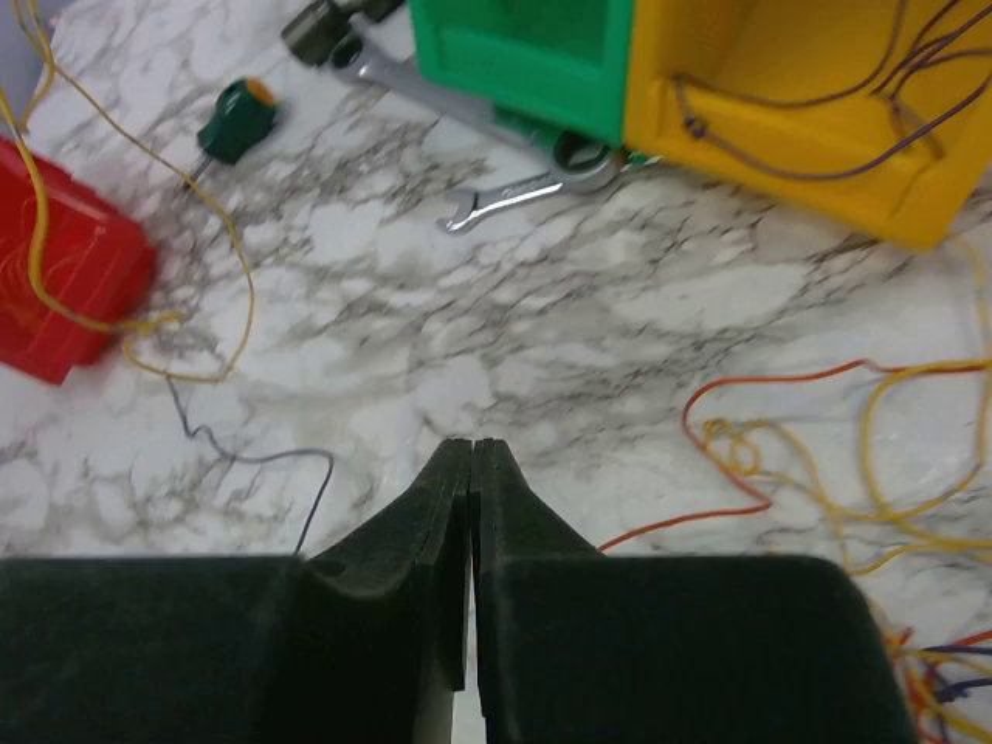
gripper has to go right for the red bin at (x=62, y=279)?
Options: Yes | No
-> No
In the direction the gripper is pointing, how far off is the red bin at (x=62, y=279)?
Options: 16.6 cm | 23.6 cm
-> 23.6 cm
